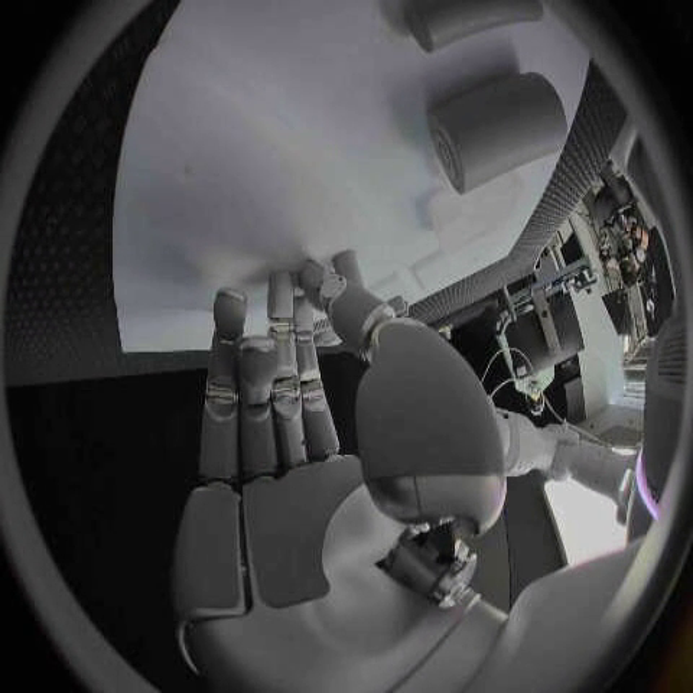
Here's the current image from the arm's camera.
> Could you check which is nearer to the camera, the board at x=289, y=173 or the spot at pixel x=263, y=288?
the board at x=289, y=173
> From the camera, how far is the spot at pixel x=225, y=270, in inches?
about 3.8 in
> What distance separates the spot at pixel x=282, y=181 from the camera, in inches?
about 2.6 in
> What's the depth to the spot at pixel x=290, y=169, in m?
about 0.062 m
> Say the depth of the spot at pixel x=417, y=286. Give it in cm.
about 25.8 cm
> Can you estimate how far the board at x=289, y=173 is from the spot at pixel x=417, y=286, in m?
about 0.233 m
